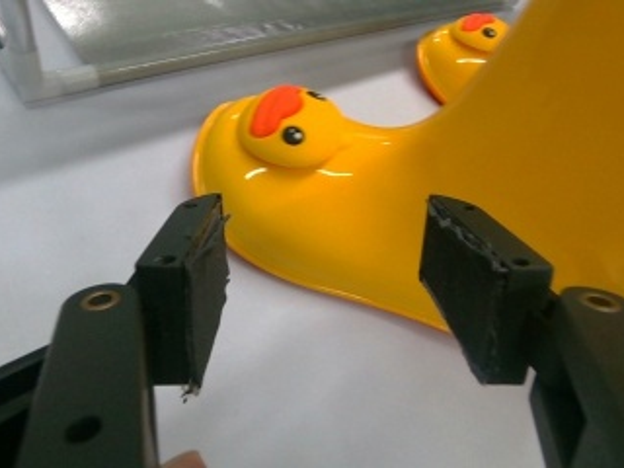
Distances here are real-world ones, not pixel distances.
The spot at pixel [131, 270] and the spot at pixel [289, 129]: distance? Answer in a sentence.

The spot at pixel [289, 129] lies at a distance from the spot at pixel [131, 270] of about 8.7cm.

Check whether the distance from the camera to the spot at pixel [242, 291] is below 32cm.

Yep.

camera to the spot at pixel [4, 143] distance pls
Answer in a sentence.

The distance from the camera to the spot at pixel [4, 143] is 17.6cm.

